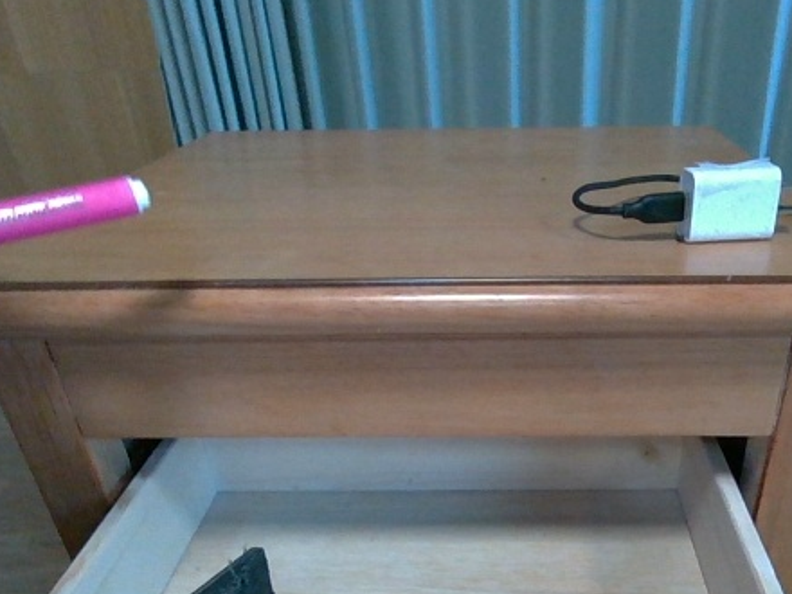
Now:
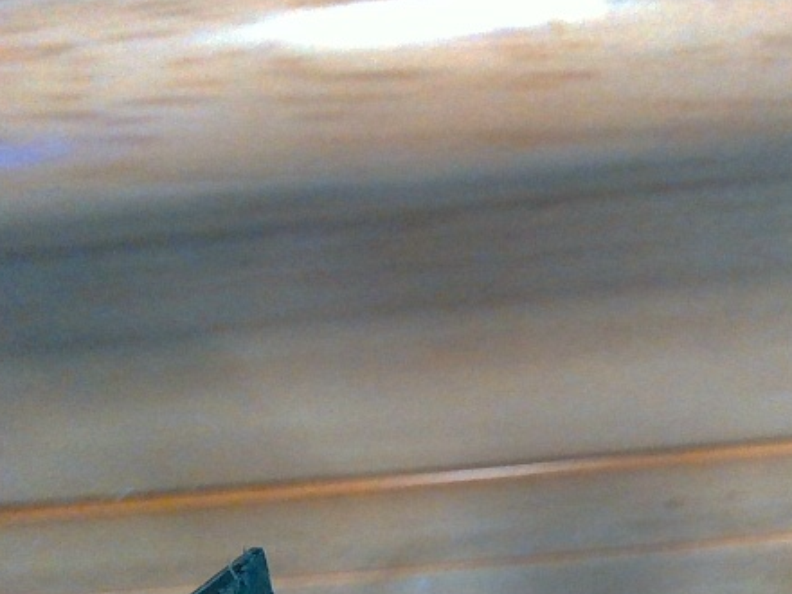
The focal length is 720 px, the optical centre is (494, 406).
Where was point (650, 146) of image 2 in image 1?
[514, 324]
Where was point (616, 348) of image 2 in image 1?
[513, 386]
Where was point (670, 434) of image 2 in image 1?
[533, 426]
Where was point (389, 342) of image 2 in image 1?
[451, 376]
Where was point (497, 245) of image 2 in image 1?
[482, 347]
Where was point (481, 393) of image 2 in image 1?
[474, 399]
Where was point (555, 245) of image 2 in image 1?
[496, 348]
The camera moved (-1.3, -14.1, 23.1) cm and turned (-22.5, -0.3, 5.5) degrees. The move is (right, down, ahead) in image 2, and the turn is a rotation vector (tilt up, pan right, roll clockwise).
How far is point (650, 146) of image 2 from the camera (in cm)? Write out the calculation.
In image 1: (514, 324)
Lens distortion: small
Without the rotation = (514, 324) rotated by (22.5, 0.3, -5.5) degrees = (497, 5)
Disparity in x = 497 - 650 = -153 px
Pixels from centre = 497 - 494 = 3 px
Depth = (focal length · move right - pixels from centre · move ahead) / disparity = (720 · (-1.3) - 3 · 23.1) / (-153) = (-936 - 69.3) / (-153) = -1005.3 / (-153) = 6.6 cm
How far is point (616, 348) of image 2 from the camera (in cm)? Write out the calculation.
In image 1: (513, 386)
Lens distortion: small
Without the rotation = (513, 386) rotated by (22.5, 0.3, -5.5) degrees = (502, 82)
Disparity in y = 82 - 348 = -266 px
Pixels from centre = 82 - 406 = -324 px
Depth = (focal length · move down - pixels from centre · move ahead) / disparity = (720 · (-14.1) - (-324) · 23.1) / (-266) = (-10152 - (-7484.4)) / (-266) = -2667.6 / (-266) = 10.0 cm
